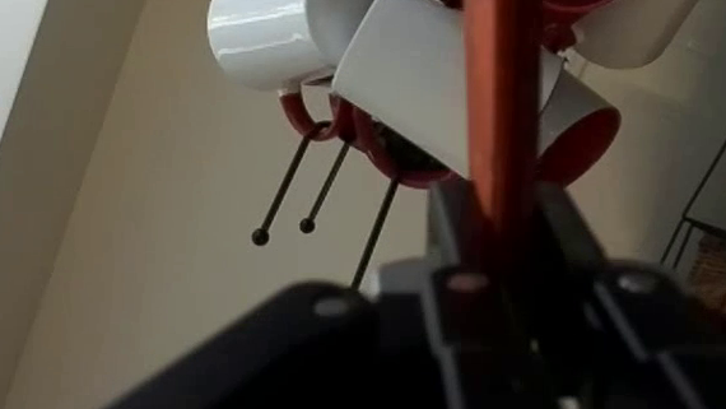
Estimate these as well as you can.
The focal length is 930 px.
the depth at the spot at (680, 33)?
(A) 0.744 m
(B) 1.914 m
(C) 1.193 m
C
distance the spot at (120, 10) and the spot at (40, 27)
(A) 0.874 m
(B) 0.451 m
(C) 1.693 m
(D) 0.233 m
D
Give me the depth of the spot at (43, 33).
(A) 0.983 m
(B) 1.437 m
A
